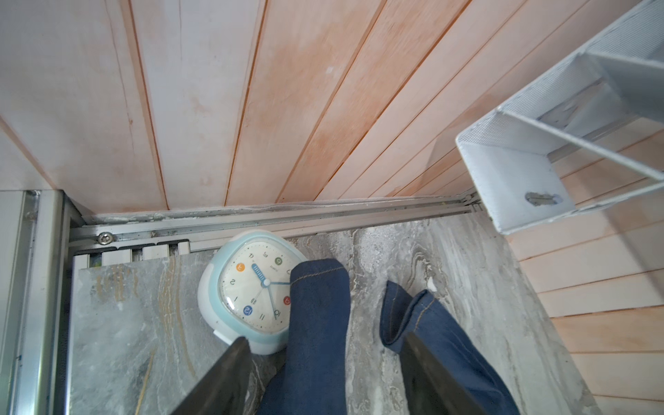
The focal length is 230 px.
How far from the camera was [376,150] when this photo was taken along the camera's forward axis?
308 millimetres

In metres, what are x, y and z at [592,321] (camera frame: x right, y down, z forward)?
(0.521, 0.194, 0.451)

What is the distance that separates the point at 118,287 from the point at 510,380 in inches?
20.35

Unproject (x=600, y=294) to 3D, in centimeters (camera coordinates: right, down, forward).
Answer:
(52.3, 14.1, 44.0)

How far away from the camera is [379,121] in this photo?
0.259 meters

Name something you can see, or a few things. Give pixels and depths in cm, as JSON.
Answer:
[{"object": "pale blue clock", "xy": [248, 287], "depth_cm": 21.5}]

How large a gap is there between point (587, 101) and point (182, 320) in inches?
20.06

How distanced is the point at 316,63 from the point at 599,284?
0.634 m

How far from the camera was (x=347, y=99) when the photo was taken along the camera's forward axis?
21.7 cm

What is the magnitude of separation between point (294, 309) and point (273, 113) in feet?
0.522

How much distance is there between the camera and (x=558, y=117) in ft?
1.012

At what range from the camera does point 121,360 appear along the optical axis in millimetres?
178

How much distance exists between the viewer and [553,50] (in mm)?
240

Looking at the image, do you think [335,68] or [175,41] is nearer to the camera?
[175,41]

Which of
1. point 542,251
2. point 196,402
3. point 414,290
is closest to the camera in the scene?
point 196,402

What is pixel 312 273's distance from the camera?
0.694 feet

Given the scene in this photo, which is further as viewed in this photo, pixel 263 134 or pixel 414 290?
pixel 414 290

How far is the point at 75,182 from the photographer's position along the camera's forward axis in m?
0.203
